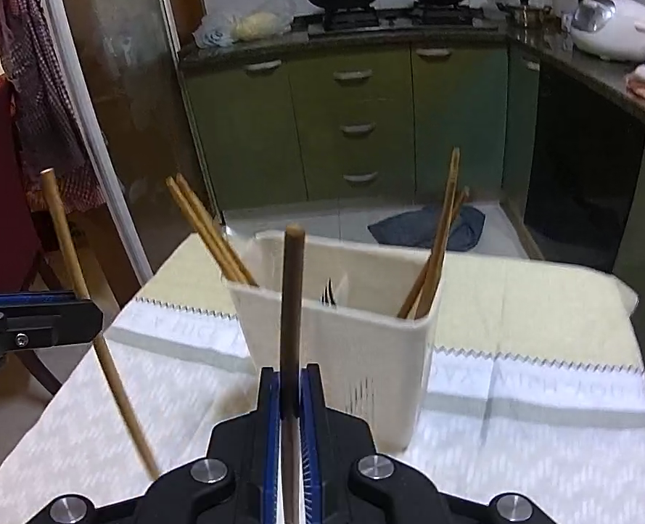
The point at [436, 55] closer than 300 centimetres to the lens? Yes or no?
yes

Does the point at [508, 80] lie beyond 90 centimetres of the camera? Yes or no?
yes

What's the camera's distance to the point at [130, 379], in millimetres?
432 millimetres

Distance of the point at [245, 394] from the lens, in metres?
0.407 metres

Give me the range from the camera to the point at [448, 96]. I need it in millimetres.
1625 millimetres

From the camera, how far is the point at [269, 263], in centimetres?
33.7 centimetres

